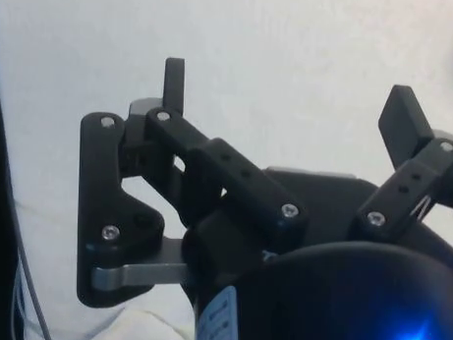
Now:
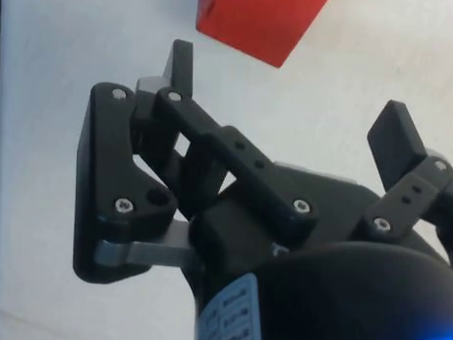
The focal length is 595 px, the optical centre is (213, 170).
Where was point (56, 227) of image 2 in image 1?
[46, 92]
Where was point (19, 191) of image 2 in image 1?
[10, 58]
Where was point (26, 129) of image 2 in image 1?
out of view
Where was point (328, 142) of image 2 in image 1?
out of view
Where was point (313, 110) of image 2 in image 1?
out of view
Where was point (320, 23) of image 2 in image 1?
out of view
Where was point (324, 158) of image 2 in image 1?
out of view
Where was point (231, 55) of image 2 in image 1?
out of view
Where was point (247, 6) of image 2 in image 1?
out of view
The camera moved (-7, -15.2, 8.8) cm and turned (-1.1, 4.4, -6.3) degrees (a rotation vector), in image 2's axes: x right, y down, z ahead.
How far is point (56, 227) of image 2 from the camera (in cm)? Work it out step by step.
In image 1: (46, 92)
Lens distortion: small
Corrected for the turn = (46, 92) rotated by (1.1, -4.4, 6.3) degrees = (6, 57)
Parallax in y = 57 - 227 = -170 px
Pixels from centre = 57 - 170 = -113 px
Depth = (focal length * move down - pixels from centre * move ahead) / parallax = (595 * (-15.2) - (-113) * 8.8) / (-170) = (-9044 - (-994.4)) / (-170) = -8049.6 / (-170) = 47.4 cm
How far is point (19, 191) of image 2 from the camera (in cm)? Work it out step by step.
In image 1: (10, 58)
Lens distortion: small
Corrected for the turn = (10, 58) rotated by (1.1, -4.4, 6.3) degrees = (-29, 18)
Parallax in y = 18 - 191 = -173 px
Pixels from centre = 18 - 170 = -152 px
Depth = (focal length * move down - pixels from centre * move ahead) / parallax = (595 * (-15.2) - (-152) * 8.8) / (-173) = (-9044 - (-1337.6)) / (-173) = -7706.4 / (-173) = 44.5 cm
